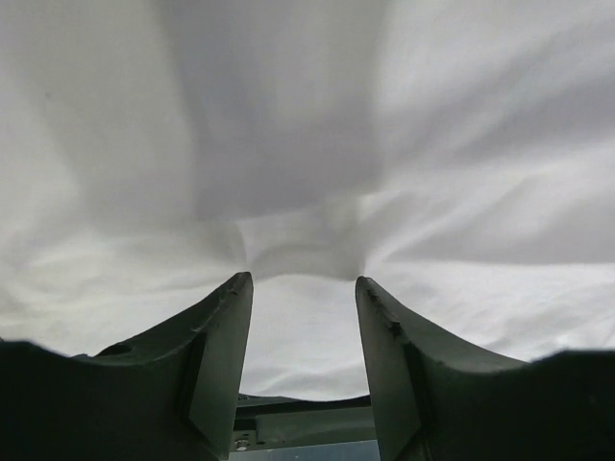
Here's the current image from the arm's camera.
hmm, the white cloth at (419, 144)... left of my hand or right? Right
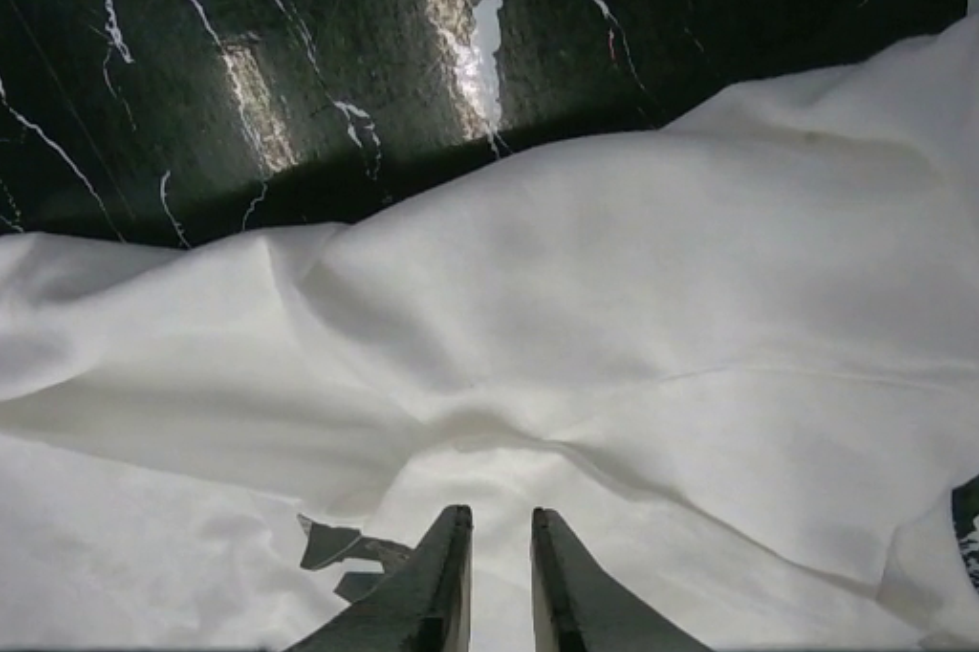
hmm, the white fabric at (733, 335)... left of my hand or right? Right
